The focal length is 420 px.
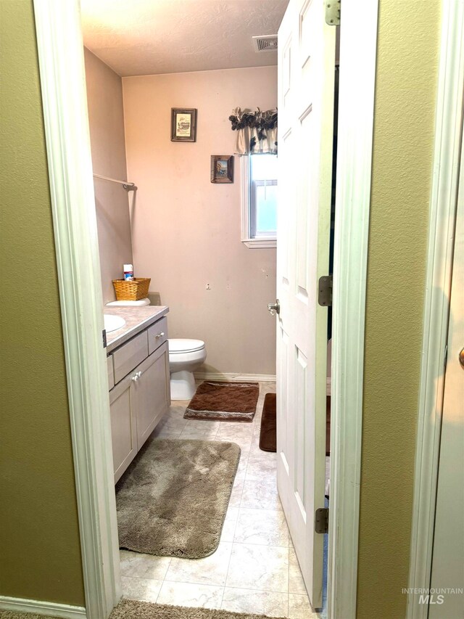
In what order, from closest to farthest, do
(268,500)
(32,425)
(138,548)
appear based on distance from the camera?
(32,425) → (138,548) → (268,500)

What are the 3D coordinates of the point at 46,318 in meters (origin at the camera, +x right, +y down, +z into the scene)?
(-0.57, 0.03, 1.28)

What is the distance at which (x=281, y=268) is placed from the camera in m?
1.86

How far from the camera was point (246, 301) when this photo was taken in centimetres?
356

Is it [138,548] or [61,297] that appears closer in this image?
[61,297]

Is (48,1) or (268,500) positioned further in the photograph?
(268,500)

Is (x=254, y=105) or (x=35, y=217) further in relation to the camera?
(x=254, y=105)

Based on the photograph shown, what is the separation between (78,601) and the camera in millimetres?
1431

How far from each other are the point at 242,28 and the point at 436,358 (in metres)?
2.43

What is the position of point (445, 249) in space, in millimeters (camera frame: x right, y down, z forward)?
(530, -148, 1038)

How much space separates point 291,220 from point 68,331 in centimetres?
91

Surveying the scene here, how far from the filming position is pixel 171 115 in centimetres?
338

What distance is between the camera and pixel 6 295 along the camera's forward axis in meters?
1.29

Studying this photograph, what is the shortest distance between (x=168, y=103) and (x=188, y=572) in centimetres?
322

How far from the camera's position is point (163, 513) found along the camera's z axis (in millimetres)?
1969

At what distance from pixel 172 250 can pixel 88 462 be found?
8.08 ft

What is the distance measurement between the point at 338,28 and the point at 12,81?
917mm

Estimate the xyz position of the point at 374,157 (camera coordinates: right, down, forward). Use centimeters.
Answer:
(36, -38, 104)

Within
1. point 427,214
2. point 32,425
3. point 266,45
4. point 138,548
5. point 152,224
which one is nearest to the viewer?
point 427,214

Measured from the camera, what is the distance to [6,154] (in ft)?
3.97

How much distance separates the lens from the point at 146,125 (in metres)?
3.43

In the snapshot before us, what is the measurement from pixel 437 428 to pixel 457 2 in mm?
1031

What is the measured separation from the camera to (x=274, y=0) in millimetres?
2240
